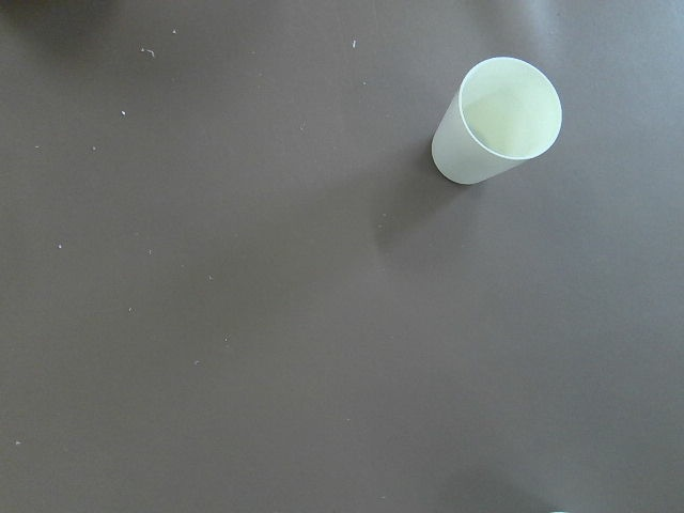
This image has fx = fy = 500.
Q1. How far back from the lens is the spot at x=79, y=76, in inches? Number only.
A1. 14.8

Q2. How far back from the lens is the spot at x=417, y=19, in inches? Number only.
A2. 17.3

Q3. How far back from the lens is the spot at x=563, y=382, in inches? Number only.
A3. 15.7

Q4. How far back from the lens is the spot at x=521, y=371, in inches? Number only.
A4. 15.5

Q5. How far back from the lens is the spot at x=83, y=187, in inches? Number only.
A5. 14.2

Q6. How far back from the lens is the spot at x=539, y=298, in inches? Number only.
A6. 16.1

